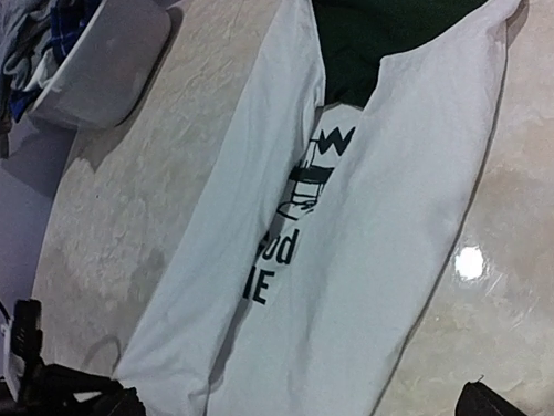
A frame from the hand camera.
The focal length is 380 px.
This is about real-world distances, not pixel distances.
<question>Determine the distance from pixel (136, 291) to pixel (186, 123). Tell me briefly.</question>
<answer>The straight-line distance between pixel (136, 291) and pixel (186, 123) is 21.2 centimetres.</answer>
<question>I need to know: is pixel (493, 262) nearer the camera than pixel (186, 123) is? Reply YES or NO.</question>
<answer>YES</answer>
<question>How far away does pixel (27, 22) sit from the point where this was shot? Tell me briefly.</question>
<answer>The depth of pixel (27, 22) is 43.7 centimetres.</answer>
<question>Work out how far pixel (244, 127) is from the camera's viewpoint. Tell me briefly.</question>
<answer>The distance from the camera to pixel (244, 127) is 37.3 centimetres.</answer>
